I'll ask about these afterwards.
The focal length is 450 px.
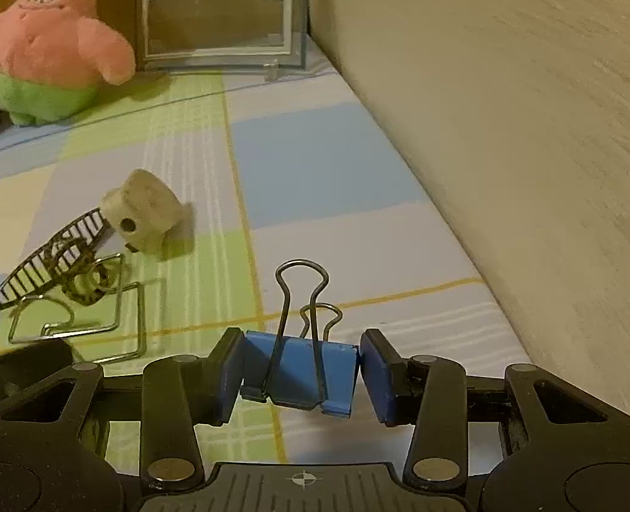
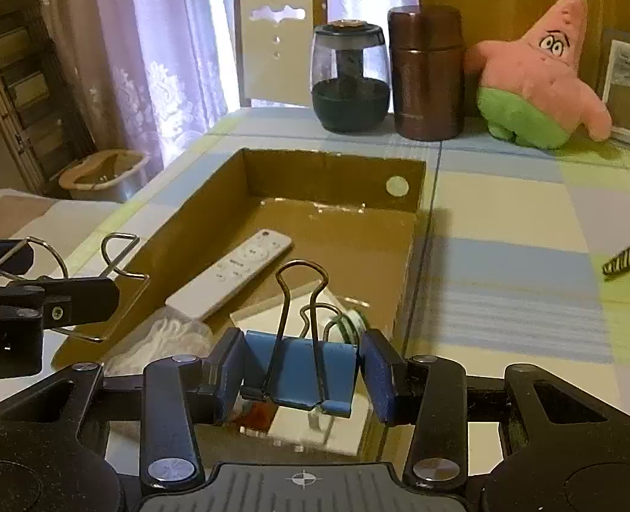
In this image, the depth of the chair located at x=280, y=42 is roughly 1292 millimetres.
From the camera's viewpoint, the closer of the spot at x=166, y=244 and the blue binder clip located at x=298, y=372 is the blue binder clip located at x=298, y=372.
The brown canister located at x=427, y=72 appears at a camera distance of 584 millimetres.
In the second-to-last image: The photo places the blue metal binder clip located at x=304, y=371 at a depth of 129 millimetres.
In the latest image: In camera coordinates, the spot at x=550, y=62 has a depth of 511 millimetres.
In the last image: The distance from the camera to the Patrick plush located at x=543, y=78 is 511 millimetres.
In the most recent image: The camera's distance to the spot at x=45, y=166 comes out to 1875 millimetres.
